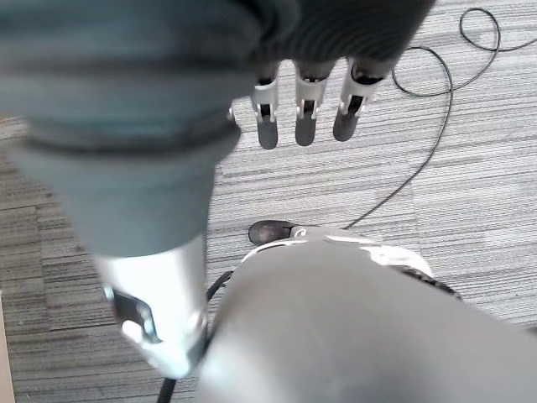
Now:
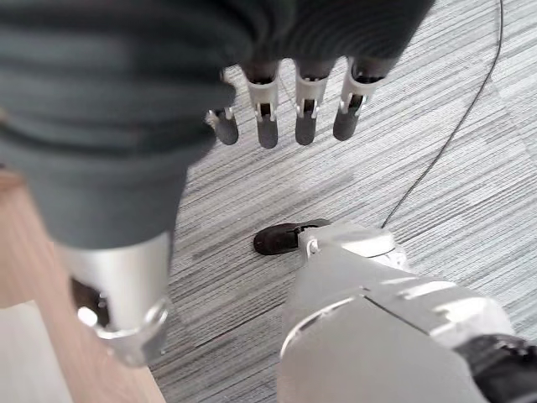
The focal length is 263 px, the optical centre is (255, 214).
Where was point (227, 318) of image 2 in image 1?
[86, 315]
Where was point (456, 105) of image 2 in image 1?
[367, 198]
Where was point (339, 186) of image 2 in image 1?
[234, 233]
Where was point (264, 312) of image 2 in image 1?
hidden
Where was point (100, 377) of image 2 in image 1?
out of view
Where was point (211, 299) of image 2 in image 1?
[78, 292]
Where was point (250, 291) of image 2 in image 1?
hidden
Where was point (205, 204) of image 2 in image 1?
hidden
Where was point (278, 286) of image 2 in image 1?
hidden
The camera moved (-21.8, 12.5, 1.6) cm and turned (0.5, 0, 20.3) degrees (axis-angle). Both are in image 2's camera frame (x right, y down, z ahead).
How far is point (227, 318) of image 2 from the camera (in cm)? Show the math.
In image 1: (86, 315)
Lens distortion: small
Without the rotation = (86, 315) rotated by (-0.5, 0, -20.3) degrees = (131, 370)
Disparity in x = 131 - 227 = -96 px
Pixels from centre = 131 - 255 = -124 px
Depth = (focal length × move right - pixels from centre × move ahead) / disparity = (263 × (-21.8) - (-124) × 1.6) / (-96) = (-5733.4 - (-198.4)) / (-96) = -5535 / (-96) = 57.7 cm
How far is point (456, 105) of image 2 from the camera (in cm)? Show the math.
In image 1: (367, 198)
Lens distortion: small
Without the rotation = (367, 198) rotated by (-0.5, 0, -20.3) degrees = (355, 162)
Disparity in x = 355 - 456 = -101 px
Pixels from centre = 355 - 255 = 100 px
Depth = (focal length × move right - pixels from centre × move ahead) / disparity = (263 × (-21.8) - 100 × 1.6) / (-101) = (-5733.4 - 160) / (-101) = -5893.4 / (-101) = 58.4 cm
